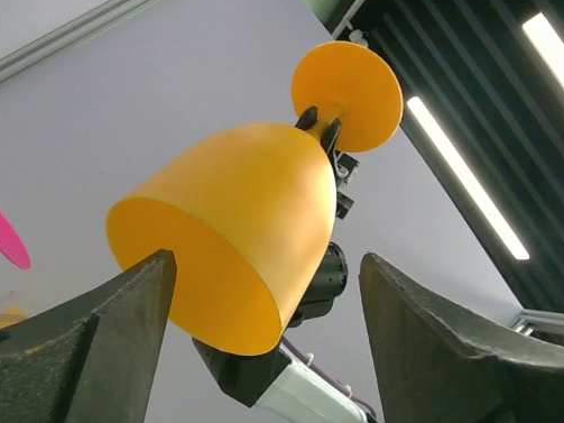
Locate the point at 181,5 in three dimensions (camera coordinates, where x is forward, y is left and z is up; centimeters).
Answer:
(88.4, 20.8, 42.5)

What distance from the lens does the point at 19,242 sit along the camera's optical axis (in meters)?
0.385

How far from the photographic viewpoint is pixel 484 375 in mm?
62

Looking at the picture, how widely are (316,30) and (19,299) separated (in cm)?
76.1

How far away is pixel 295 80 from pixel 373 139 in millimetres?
64

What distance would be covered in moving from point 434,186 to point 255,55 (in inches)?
18.67

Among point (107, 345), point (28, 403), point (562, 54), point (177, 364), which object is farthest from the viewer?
point (562, 54)

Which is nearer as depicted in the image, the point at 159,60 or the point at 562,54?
the point at 159,60

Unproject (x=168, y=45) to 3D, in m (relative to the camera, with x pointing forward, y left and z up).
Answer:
(0.868, 0.229, 0.335)

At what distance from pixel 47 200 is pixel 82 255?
119mm

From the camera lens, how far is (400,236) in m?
0.919

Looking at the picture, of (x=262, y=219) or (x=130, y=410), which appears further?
(x=262, y=219)

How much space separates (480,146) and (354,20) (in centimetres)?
101.5

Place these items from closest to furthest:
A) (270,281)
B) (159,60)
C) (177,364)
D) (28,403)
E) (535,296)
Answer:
(28,403)
(270,281)
(177,364)
(159,60)
(535,296)

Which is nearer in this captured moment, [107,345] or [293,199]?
[107,345]

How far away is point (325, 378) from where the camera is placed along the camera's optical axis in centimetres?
48.7

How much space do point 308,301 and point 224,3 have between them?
0.737 metres

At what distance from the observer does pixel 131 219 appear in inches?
6.47

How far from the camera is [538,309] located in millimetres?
2947

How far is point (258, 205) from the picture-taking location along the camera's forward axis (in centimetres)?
15.6

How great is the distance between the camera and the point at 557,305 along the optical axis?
2.775m

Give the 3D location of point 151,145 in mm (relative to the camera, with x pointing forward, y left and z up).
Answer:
(835, 251, 128)

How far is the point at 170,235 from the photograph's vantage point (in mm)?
160
